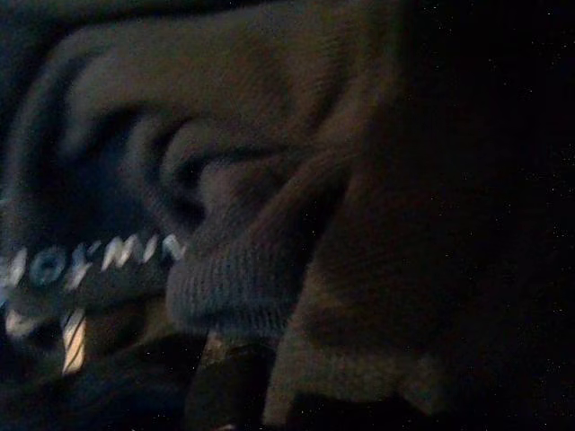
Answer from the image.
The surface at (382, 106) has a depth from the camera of 0.086 m.
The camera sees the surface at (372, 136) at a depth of 0.083 m.
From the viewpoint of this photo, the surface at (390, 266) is 0.075 m away.
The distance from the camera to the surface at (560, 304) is 0.079 m.
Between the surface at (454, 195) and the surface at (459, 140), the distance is 0.014 m.
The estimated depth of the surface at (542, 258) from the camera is 0.083 m.
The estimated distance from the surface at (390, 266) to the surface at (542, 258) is 0.038 m.
